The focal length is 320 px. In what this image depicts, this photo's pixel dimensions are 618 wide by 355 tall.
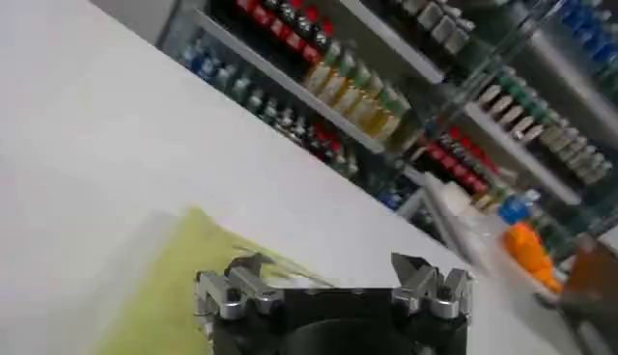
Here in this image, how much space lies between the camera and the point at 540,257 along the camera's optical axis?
1.048m

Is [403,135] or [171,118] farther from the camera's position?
[403,135]

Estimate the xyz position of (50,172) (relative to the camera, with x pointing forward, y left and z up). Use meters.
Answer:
(0.233, 0.191, 0.007)

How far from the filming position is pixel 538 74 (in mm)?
1400

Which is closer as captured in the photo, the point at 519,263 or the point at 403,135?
the point at 519,263

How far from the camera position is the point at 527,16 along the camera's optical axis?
3.362ft

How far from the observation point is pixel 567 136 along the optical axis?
138.7cm

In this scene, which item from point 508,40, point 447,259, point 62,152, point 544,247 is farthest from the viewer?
point 544,247

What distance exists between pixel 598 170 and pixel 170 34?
1.900m

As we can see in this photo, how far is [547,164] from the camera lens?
58.20 inches

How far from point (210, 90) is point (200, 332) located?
1.318ft

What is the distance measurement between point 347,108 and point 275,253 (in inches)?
40.70

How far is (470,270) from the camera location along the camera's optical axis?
0.683 m

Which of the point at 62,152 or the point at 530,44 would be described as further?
the point at 530,44

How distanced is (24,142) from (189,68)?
1.057 meters

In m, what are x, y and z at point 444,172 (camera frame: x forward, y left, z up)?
(1.445, -0.611, 0.043)

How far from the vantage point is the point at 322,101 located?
123.5cm

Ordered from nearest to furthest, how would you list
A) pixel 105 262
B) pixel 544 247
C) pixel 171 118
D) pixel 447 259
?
1. pixel 105 262
2. pixel 171 118
3. pixel 447 259
4. pixel 544 247

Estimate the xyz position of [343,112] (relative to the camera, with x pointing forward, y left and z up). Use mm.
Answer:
(1278, -133, 277)

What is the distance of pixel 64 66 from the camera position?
33.0 centimetres

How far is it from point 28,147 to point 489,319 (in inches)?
26.23

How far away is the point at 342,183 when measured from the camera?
1.903 ft

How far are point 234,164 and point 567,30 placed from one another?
4.793 feet
